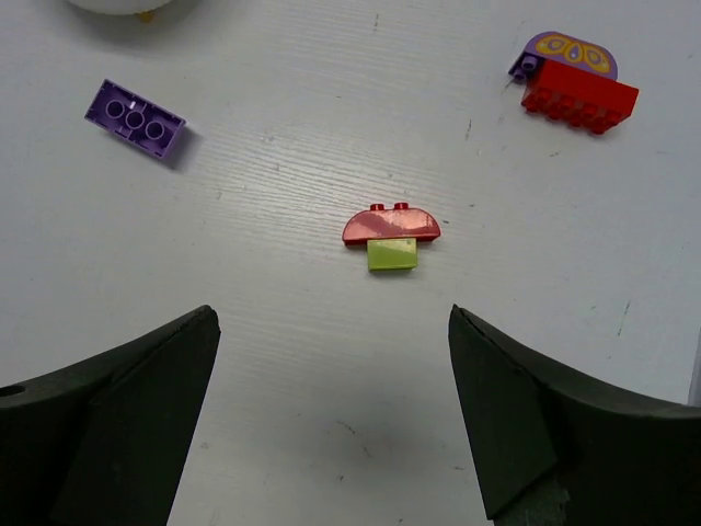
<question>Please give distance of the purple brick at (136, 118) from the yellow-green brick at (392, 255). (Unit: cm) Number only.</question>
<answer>20.4</answer>
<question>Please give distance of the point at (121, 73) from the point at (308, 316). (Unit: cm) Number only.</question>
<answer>22.8</answer>
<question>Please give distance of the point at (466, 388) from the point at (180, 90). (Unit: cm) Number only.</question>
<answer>29.8</answer>
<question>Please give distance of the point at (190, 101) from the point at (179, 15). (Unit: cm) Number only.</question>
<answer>6.6</answer>
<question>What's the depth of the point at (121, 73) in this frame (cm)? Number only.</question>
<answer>31.7</answer>
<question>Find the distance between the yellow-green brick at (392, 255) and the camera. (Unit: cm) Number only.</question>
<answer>27.9</answer>
